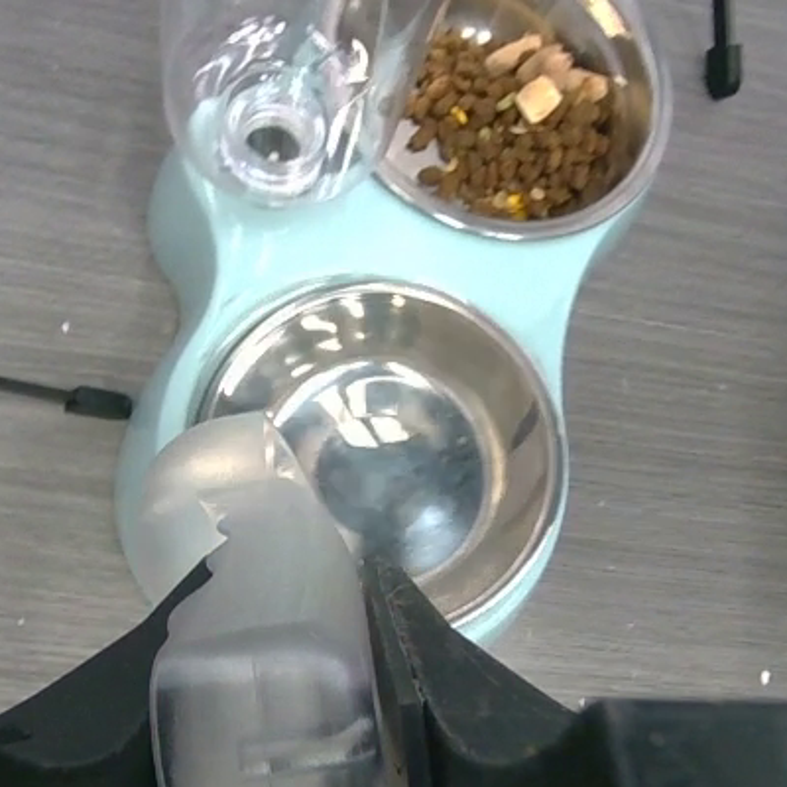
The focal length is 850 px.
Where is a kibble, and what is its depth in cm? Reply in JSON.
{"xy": [510, 109], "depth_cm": 32.6}
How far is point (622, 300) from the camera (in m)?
0.36
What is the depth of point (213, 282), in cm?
27.6
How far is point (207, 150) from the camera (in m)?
0.26
